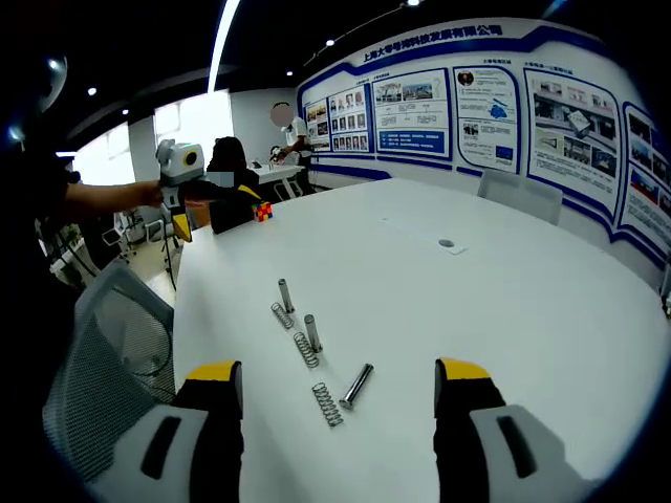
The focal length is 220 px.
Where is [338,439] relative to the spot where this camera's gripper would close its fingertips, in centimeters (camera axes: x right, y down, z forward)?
(-0.5, 11.3, 3.7)

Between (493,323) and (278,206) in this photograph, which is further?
(278,206)

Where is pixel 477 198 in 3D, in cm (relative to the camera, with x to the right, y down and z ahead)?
(62.8, -27.8, 84.0)

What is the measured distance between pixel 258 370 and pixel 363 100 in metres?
3.345

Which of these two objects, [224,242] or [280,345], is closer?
[280,345]

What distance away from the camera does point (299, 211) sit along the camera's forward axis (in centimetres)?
77.9

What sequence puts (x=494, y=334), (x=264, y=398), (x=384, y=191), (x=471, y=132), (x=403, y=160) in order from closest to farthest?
(x=264, y=398)
(x=494, y=334)
(x=384, y=191)
(x=471, y=132)
(x=403, y=160)

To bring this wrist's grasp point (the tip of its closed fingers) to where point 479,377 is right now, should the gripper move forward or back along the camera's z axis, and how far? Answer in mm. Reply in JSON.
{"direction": "back", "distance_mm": 47}

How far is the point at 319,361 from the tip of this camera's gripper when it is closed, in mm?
141

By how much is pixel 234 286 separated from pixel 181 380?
221mm

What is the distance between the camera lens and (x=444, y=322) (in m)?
0.284

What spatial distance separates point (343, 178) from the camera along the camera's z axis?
3708 millimetres

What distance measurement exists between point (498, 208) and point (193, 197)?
1.016 m

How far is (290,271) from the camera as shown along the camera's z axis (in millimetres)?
433

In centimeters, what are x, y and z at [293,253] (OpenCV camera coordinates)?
(-10.8, -1.5, 50.5)

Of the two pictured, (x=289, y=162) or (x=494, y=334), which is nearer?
(x=494, y=334)

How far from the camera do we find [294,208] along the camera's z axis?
825mm

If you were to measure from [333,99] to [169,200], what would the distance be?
3.791 m

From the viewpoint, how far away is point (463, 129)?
5.395 feet

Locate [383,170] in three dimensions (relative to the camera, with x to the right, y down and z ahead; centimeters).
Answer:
(60.8, -124.5, 287.1)

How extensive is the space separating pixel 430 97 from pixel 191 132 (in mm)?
4196

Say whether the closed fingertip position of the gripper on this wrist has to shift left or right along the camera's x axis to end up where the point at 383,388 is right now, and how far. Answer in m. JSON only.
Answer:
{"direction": "right", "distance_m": 0.044}

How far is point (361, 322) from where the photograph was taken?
0.998ft

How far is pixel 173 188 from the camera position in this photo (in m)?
0.268

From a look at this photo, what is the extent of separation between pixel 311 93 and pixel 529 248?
4.520 m

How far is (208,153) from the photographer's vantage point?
3.507 meters

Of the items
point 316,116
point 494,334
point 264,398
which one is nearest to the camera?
point 264,398
